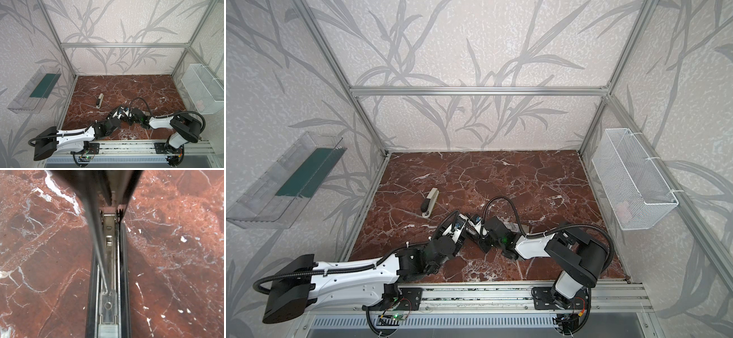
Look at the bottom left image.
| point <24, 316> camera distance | 0.132 m. |
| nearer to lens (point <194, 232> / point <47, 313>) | Point <47, 313>. |
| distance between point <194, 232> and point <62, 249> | 0.134 m. |
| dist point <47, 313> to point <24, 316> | 0.022 m. |
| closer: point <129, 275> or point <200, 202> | Point <129, 275>. |
